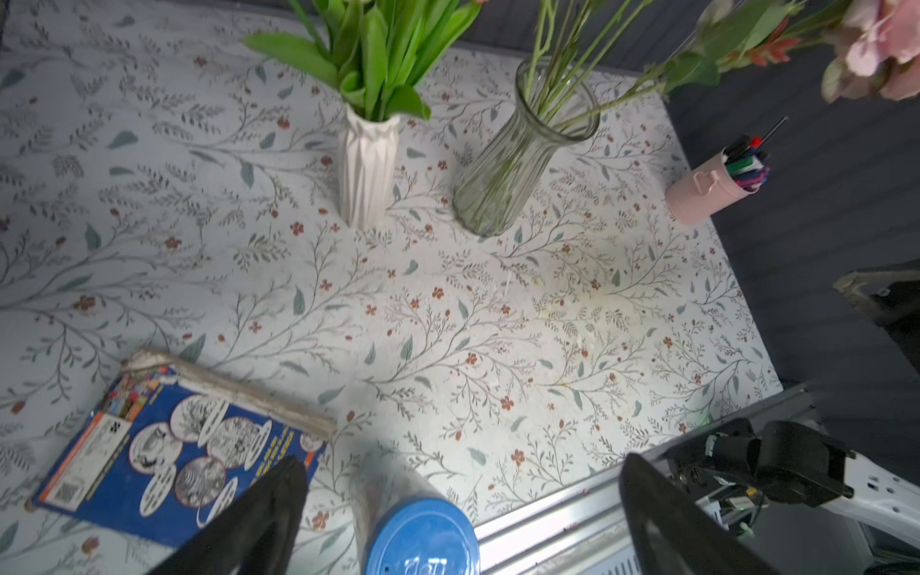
Making a collage where they overlap and the real depth order is kept, which of the vase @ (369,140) or the blue plastic lid goes in front?

the blue plastic lid

A time-of-flight sensor at the camera times light round trips. Which gives the shorter round trip: the vase or the blue plastic lid?

the blue plastic lid

